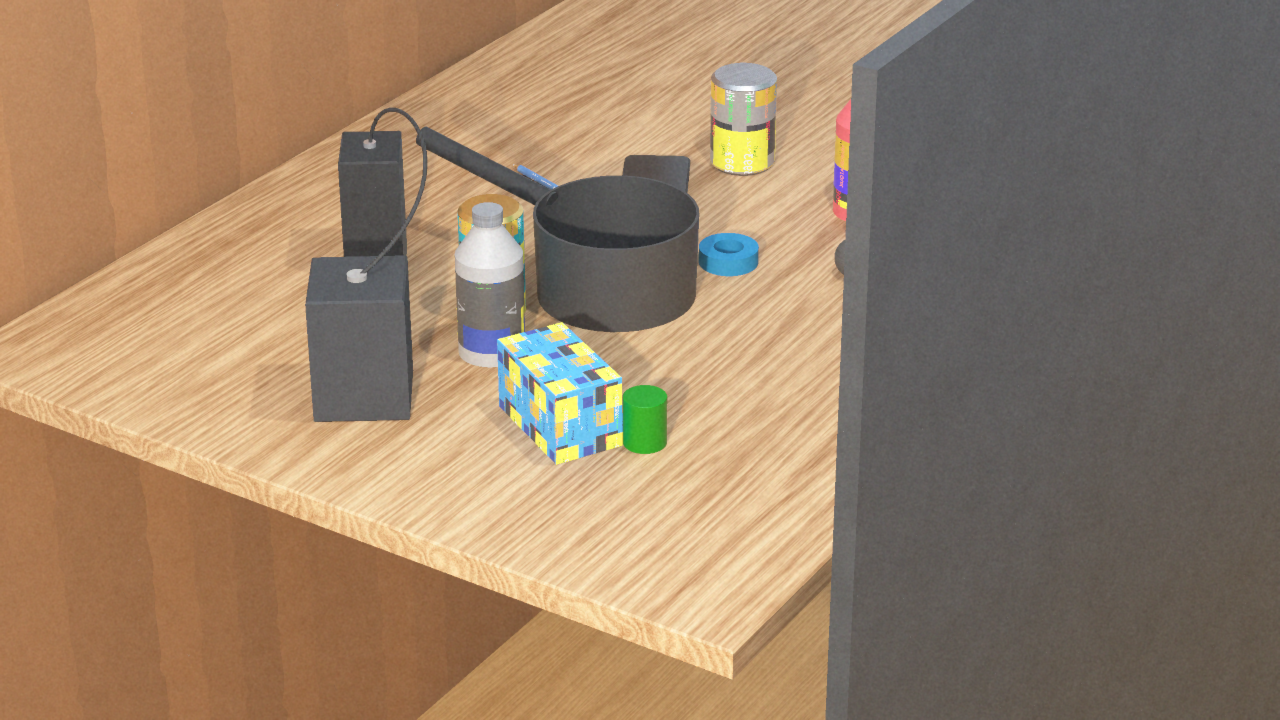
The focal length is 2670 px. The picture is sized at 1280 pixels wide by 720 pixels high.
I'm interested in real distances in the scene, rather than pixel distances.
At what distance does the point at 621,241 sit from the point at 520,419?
0.363m

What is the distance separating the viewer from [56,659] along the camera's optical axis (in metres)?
2.952

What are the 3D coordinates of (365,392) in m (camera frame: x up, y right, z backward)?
(-0.031, -0.260, -2.532)

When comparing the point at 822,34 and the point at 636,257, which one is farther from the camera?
the point at 822,34

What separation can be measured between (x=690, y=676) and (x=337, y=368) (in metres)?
1.352

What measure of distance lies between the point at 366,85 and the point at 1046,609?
1101 millimetres

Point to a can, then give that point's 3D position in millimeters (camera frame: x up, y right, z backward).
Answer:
[743,119], at (268, 115, -2974)

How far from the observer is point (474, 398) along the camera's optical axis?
8.484 feet

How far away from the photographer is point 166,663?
10.271 ft

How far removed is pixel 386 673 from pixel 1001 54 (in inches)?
68.47

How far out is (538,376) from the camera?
2.472 metres

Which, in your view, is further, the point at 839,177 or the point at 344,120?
the point at 344,120

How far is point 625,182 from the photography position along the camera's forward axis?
2797mm

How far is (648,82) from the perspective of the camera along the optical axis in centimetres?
323.8

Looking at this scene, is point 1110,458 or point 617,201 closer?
point 1110,458

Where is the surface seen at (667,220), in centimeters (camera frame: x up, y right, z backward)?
(14.6, 2.9, -279.6)

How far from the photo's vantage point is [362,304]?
2484 millimetres

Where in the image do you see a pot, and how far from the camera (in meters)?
(601, 221), 2.817 meters

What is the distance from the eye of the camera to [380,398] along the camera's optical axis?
2535mm
